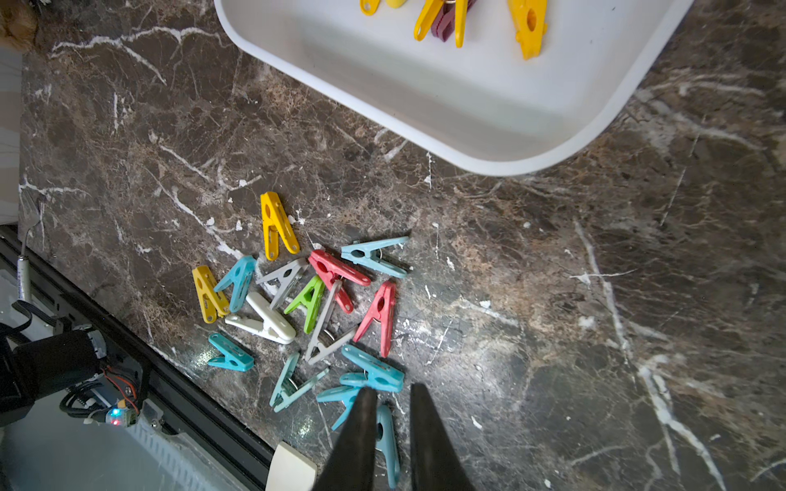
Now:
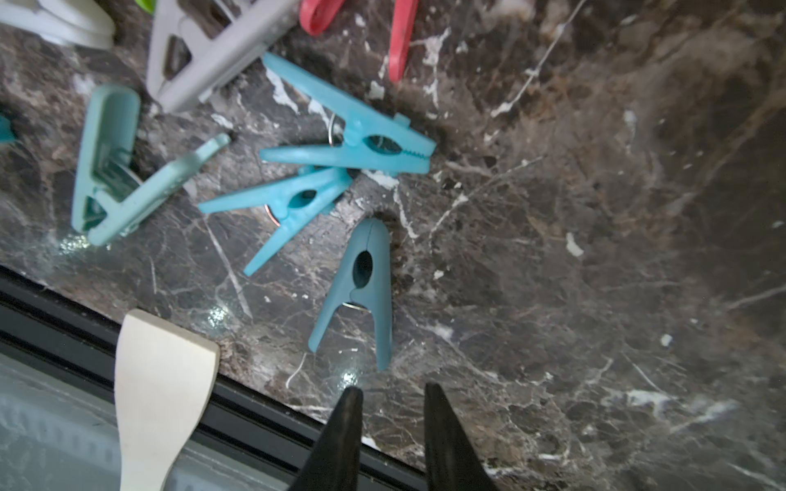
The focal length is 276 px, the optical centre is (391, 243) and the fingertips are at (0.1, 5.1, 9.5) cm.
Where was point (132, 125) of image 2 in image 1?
[296, 363]
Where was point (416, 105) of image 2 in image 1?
[396, 360]
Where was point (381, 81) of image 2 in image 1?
[382, 351]
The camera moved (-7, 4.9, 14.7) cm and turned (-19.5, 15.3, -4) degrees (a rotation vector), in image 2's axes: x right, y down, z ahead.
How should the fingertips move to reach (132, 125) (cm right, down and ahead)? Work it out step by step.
In image 1: (296, 363)
Lens distortion: small, but non-square pixels can throw off triangulation
Estimated depth ≈ 10.0 cm
Right of the camera ≈ -9.4 cm
Down from the camera ≈ -4.0 cm
Offset = (right, down, depth) - fingertips = (-9.4, -4.0, 10.0) - (0.1, 5.1, 9.5) = (-9.5, -9.1, 0.5) cm
Between the fingers? no
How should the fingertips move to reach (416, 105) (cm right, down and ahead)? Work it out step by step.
In image 1: (396, 360)
Lens distortion: small, but non-square pixels can throw off triangulation
Estimated depth ≈ 8.8 cm
Right of the camera ≈ 0.8 cm
Down from the camera ≈ -4.1 cm
Offset = (right, down, depth) - fingertips = (0.8, -4.1, 8.8) - (0.1, 5.1, 9.5) = (0.7, -9.2, -0.7) cm
Between the fingers? no
